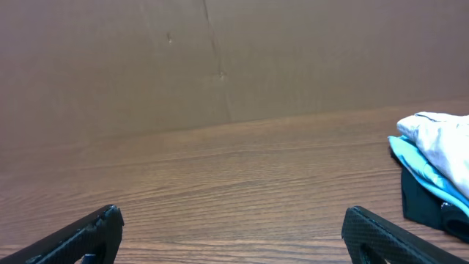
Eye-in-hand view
From the fingertips, the distance to the cloth seen at column 427, row 175 comes to 13 inches.
